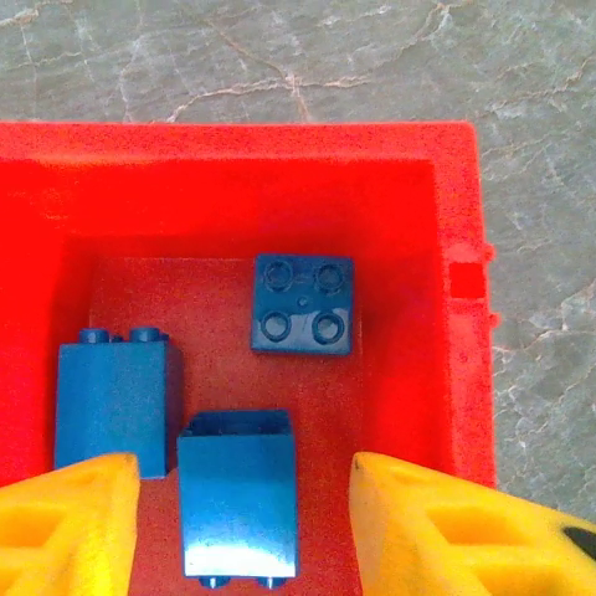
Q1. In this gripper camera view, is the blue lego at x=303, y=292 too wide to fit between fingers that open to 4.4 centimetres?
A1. Nope

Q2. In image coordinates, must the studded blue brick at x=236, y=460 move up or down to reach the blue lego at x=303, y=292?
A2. Up

